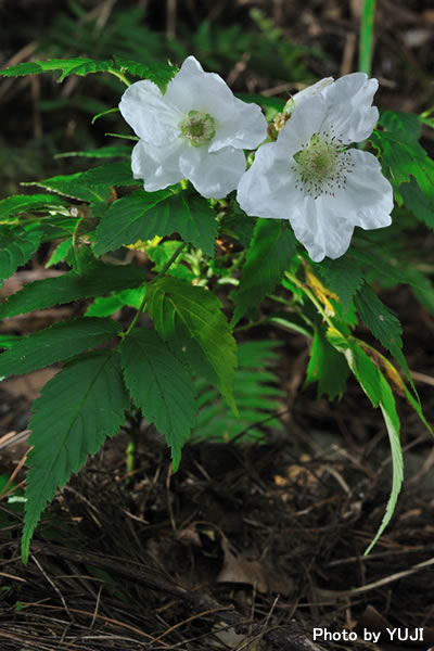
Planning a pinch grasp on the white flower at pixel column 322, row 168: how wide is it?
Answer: 4.3 cm
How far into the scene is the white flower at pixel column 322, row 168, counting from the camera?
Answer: 22.7 cm
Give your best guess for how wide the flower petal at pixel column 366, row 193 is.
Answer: 1.8 cm
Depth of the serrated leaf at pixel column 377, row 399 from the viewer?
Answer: 22.5 cm
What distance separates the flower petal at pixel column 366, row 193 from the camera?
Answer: 22.7 cm
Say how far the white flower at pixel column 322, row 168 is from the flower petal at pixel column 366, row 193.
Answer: 1.2 cm
